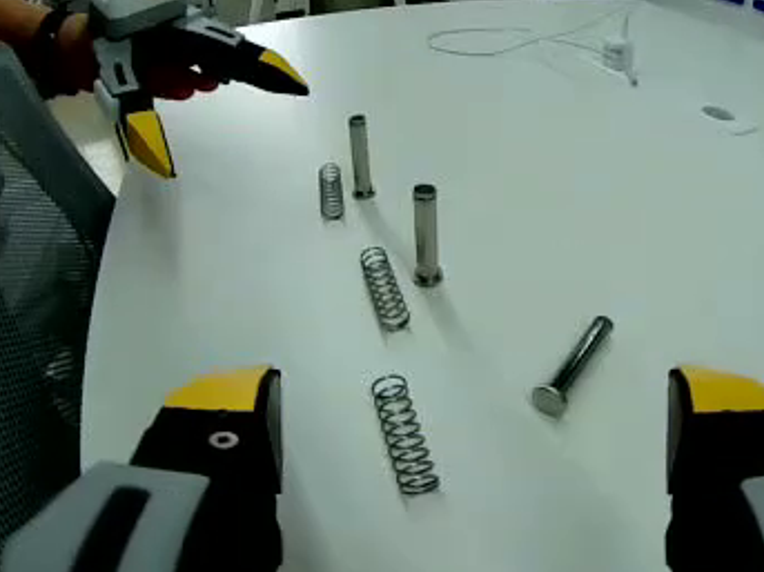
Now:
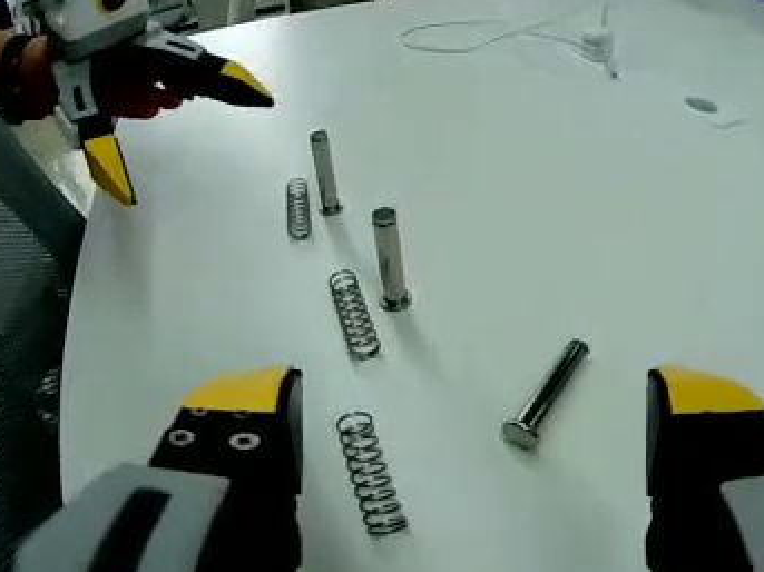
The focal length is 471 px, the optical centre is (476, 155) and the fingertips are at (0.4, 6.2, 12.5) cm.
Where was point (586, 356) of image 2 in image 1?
[610, 332]
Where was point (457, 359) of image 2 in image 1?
[486, 332]
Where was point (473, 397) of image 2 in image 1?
[501, 366]
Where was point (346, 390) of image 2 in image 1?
[376, 359]
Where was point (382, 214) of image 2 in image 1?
[422, 189]
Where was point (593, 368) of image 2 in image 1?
[615, 345]
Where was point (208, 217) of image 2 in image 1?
[240, 198]
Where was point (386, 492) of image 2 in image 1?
[419, 452]
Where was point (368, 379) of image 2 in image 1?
[397, 350]
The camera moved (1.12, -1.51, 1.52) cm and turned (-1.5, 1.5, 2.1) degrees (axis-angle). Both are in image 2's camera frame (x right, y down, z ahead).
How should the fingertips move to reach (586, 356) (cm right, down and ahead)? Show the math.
In image 1: (610, 332)
Lens distortion: too large to triangulate
Estimated depth ~ 20.4 cm
Right of the camera ~ 5.2 cm
Down from the camera ~ 9.5 cm
Offset = (right, down, depth) - fingertips = (5.2, 9.5, 20.4) - (0.4, 6.2, 12.5) = (4.8, 3.3, 7.9) cm
Between the fingers? no
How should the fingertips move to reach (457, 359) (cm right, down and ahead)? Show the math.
In image 1: (486, 332)
Lens distortion: too large to triangulate
Estimated depth ~ 20.7 cm
Right of the camera ~ -0.9 cm
Down from the camera ~ 9.6 cm
Offset = (right, down, depth) - fingertips = (-0.9, 9.6, 20.7) - (0.4, 6.2, 12.5) = (-1.3, 3.4, 8.2) cm
Between the fingers? no
